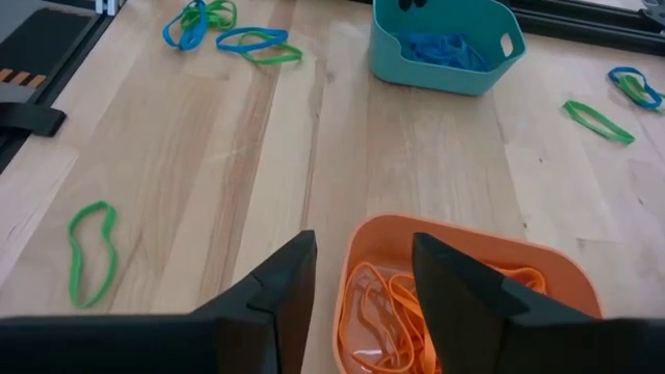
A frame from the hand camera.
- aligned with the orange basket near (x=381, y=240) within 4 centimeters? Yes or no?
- No.
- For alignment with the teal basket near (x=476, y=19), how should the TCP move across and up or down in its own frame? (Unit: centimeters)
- Right 15.2 centimeters / up 10.4 centimeters.
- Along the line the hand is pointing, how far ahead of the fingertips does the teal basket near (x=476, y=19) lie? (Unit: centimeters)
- 33.1 centimeters.
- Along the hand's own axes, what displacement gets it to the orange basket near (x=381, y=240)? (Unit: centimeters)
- Right 2.1 centimeters / down 5.5 centimeters / forward 10.2 centimeters.
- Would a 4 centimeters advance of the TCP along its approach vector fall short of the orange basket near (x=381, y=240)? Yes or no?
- Yes.
